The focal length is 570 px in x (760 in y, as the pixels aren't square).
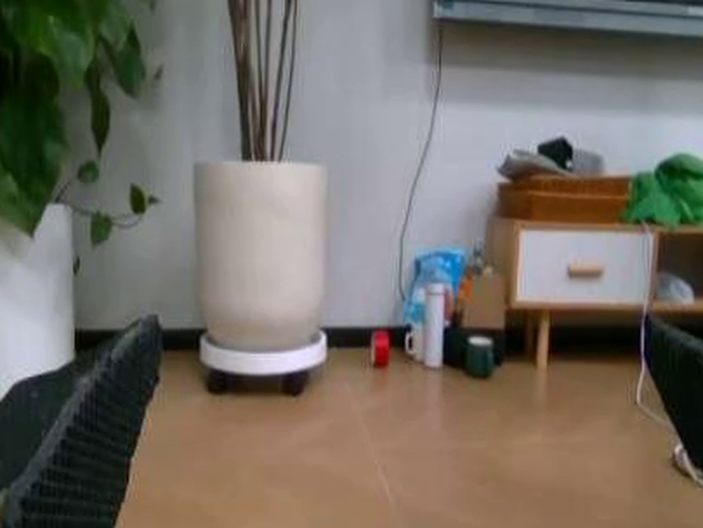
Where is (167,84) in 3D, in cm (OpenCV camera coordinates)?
(-64.9, -47.1, 200.8)

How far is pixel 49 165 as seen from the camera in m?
1.425

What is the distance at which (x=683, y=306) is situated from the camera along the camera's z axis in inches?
74.97

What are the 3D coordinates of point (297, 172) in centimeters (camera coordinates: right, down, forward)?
(-14.9, -18.6, 157.5)

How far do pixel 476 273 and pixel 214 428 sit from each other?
104.9 centimetres

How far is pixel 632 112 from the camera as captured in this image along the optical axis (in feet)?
7.211

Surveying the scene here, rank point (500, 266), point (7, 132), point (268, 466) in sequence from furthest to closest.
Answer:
point (500, 266), point (7, 132), point (268, 466)

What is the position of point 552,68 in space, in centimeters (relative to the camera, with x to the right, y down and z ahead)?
(75.3, -54.3, 215.5)

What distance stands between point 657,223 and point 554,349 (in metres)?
0.492

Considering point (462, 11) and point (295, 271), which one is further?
point (462, 11)

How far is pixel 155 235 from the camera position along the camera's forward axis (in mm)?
2033

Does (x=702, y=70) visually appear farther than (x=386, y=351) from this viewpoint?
Yes

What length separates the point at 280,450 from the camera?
4.204 feet

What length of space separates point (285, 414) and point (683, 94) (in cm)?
180.4

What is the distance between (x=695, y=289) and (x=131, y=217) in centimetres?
216.2

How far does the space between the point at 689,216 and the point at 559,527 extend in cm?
131.6

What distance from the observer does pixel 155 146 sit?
2015mm

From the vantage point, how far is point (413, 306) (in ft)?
6.515

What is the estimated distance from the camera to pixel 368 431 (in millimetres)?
1392

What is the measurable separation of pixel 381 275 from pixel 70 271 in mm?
1063

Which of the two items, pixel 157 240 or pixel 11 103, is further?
pixel 157 240

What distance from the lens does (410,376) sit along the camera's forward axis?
71.37 inches

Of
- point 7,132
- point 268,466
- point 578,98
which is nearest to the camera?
point 268,466
